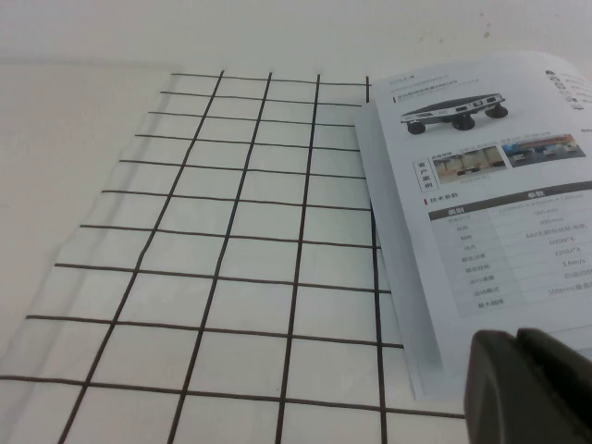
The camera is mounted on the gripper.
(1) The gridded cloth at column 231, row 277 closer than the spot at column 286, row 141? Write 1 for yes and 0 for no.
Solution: 1
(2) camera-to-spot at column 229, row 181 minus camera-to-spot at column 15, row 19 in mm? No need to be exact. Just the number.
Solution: -109
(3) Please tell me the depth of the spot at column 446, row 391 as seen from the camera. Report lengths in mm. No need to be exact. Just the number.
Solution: 271
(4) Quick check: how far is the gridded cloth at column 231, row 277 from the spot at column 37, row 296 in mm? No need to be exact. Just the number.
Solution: 106
